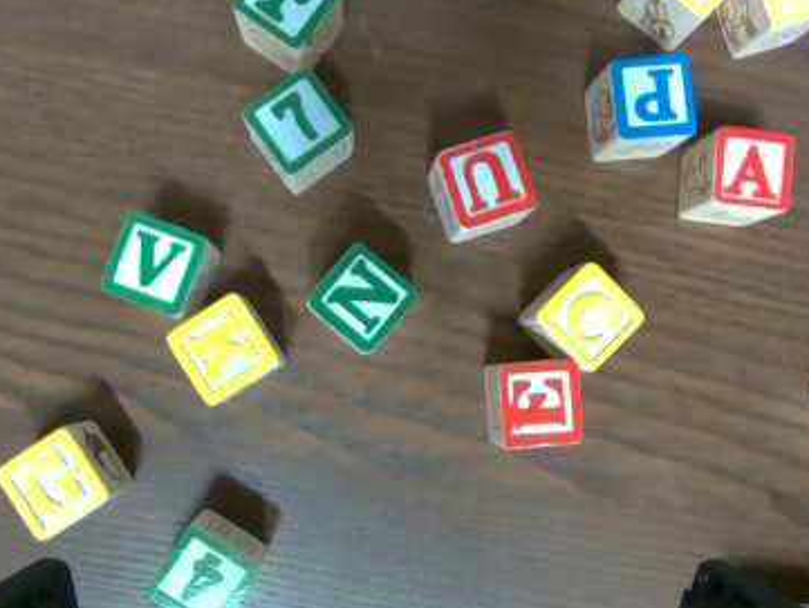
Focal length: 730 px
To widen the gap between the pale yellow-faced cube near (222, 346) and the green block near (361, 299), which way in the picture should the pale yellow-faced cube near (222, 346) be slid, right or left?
left
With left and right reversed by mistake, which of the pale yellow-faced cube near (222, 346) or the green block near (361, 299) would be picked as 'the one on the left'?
the green block
